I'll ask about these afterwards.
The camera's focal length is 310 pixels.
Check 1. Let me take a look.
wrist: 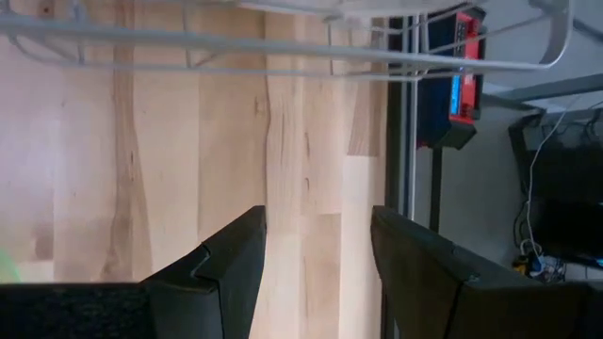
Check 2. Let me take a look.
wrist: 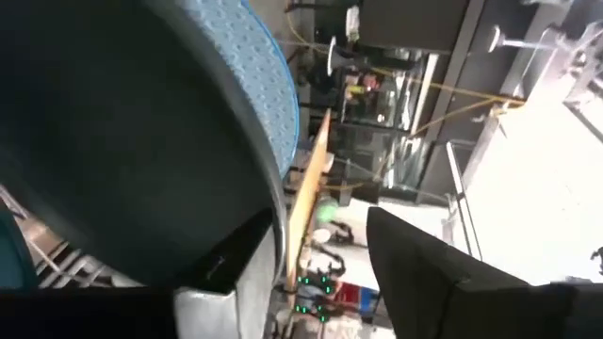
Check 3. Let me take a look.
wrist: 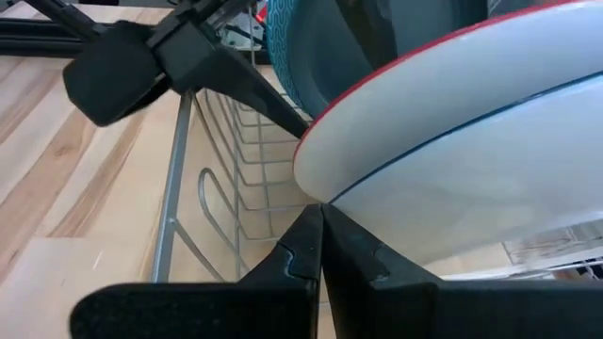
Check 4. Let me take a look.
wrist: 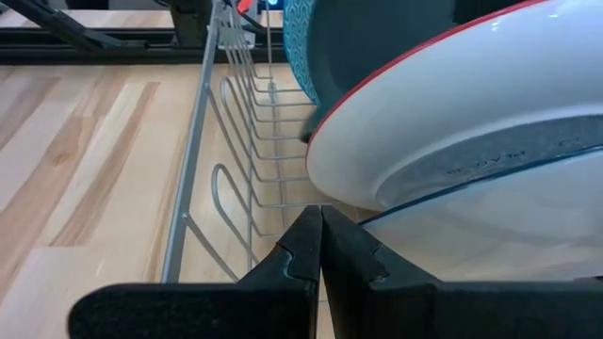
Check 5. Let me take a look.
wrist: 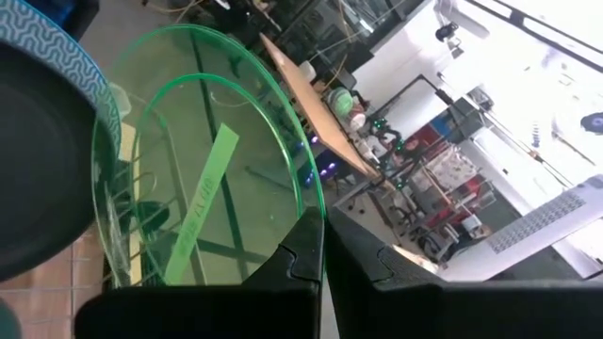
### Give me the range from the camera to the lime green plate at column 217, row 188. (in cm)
15.1 cm

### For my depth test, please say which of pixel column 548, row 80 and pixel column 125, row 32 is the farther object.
pixel column 548, row 80

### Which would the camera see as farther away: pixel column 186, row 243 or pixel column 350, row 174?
pixel column 350, row 174

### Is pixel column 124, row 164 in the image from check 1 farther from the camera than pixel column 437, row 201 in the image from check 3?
yes

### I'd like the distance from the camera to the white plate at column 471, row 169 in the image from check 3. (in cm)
8.4 cm

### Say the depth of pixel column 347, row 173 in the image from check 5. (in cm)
348.9 cm

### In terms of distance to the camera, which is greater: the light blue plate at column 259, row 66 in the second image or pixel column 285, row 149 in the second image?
pixel column 285, row 149 in the second image

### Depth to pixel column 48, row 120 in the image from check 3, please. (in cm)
27.9 cm

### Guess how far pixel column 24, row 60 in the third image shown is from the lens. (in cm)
33.5 cm

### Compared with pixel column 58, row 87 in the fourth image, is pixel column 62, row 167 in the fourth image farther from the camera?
no

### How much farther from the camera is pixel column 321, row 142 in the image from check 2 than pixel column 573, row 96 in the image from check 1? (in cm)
163.3 cm

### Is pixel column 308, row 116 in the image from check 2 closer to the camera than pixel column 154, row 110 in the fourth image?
no

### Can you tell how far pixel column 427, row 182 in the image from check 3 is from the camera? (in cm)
9.0 cm

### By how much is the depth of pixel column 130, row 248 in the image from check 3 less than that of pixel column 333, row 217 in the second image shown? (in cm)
312.3 cm

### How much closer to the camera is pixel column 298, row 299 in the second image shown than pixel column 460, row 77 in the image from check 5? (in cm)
137.3 cm

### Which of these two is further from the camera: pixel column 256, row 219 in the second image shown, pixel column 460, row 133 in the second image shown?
pixel column 460, row 133 in the second image shown

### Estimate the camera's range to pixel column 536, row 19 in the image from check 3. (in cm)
7.0 cm

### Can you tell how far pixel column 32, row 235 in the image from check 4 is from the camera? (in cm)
21.4 cm

